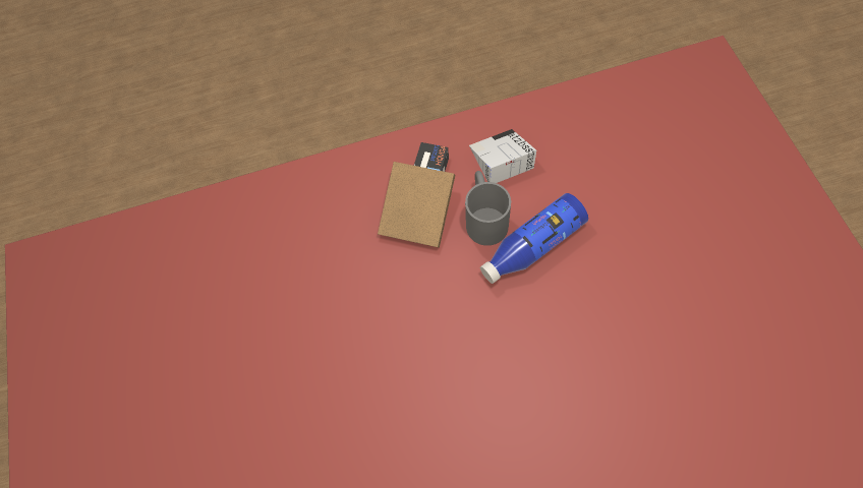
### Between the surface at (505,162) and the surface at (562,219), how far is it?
13 cm.

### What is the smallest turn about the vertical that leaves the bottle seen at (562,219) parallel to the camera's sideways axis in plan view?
37 degrees.

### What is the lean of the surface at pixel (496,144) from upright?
57 degrees.

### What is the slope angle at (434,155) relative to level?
0 degrees.

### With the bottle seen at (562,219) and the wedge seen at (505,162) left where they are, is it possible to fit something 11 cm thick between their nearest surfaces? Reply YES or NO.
NO.

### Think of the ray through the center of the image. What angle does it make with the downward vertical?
24 degrees.

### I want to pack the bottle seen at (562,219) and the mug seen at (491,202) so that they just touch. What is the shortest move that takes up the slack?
1 cm.

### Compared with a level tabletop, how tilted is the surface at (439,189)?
22 degrees.

